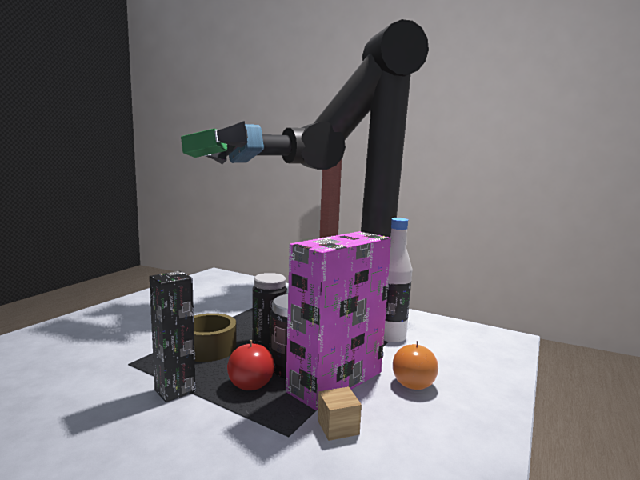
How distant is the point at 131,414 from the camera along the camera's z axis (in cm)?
56.3

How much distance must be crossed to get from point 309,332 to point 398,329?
0.927 feet

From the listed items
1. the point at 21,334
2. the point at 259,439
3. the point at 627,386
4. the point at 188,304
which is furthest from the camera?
the point at 627,386

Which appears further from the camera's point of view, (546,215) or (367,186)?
(546,215)

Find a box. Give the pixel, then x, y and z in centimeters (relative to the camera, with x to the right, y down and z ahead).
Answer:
(173, 334), at (-20.0, 12.9, 57.7)

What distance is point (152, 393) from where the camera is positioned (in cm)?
61.3

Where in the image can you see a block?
(339, 413)

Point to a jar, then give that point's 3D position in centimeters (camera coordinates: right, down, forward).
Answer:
[263,305], at (-9.7, 11.2, 72.7)

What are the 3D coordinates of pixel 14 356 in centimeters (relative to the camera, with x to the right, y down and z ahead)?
(-50.6, 19.3, 70.2)

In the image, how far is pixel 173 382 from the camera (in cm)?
59.0

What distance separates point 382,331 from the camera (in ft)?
2.208

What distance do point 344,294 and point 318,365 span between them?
0.102 meters

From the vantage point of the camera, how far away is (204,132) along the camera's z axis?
752mm

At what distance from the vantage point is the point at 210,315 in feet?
2.549

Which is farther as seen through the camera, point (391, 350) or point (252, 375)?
point (391, 350)

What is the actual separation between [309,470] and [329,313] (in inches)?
7.36

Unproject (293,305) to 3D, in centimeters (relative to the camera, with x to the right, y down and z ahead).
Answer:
(-3.7, 9.0, 58.8)

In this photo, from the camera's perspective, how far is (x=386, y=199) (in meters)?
0.842

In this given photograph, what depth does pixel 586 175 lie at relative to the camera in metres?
2.506

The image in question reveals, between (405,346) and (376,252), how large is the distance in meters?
0.158
